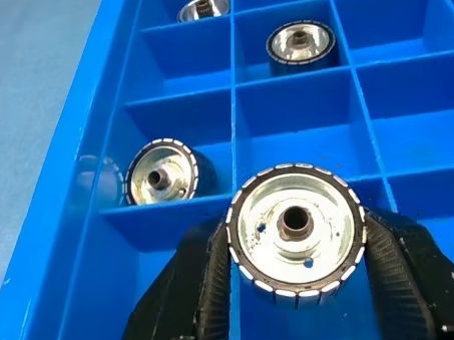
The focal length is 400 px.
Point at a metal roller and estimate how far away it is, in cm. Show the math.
Position in the image: (295, 227)
Opposite edges: (247, 182), (345, 280)
Apparent size = sqrt((345 - 247)^2 + (280 - 182)^2) = 139 px
Physical size ≈ 3.9 cm
Depth = focal length * physical size / apparent size = 400 * 3.9 / 139 = 11.2 cm
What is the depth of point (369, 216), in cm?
10.4
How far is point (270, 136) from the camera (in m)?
0.191
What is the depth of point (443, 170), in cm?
12.8
